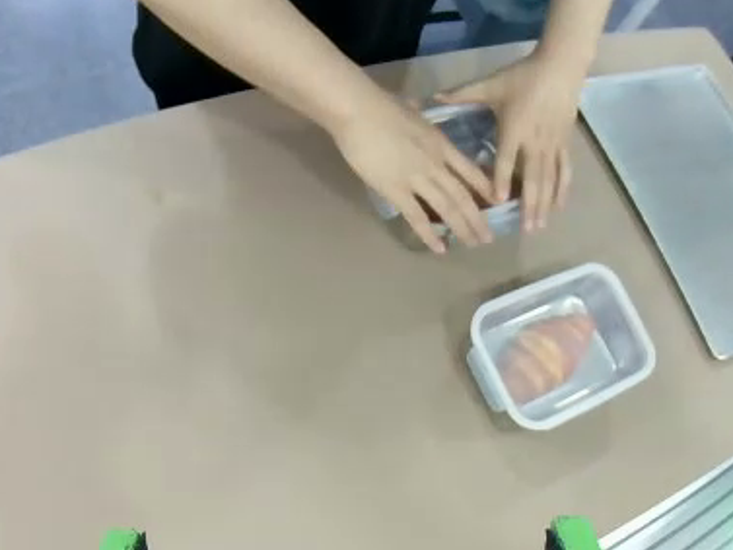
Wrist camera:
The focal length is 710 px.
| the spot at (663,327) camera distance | 78.4 cm |
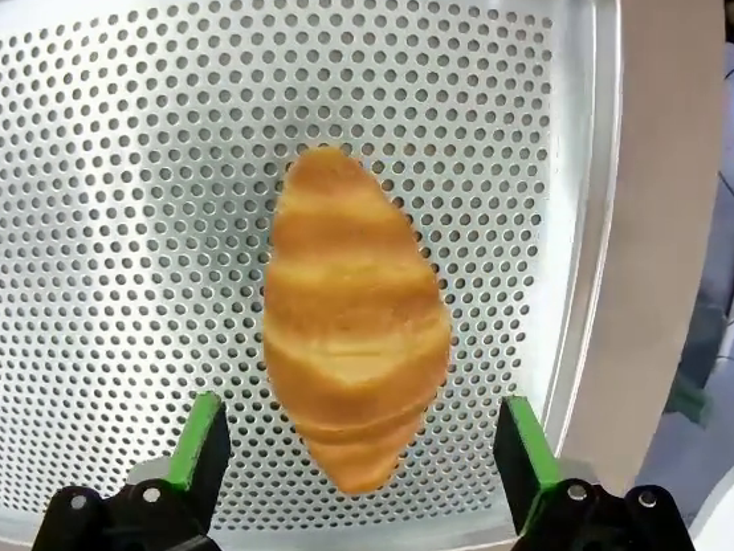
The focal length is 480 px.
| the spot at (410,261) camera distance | 15.7 cm |
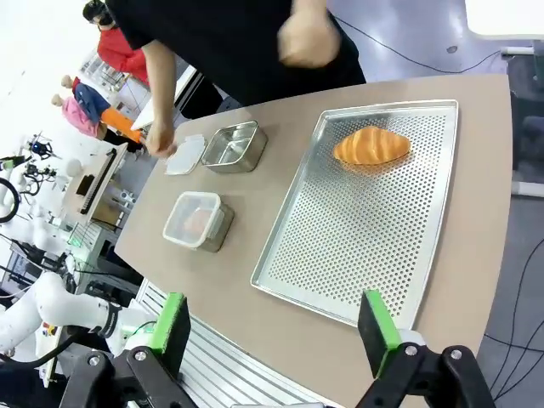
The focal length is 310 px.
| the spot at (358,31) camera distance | 233.9 cm |
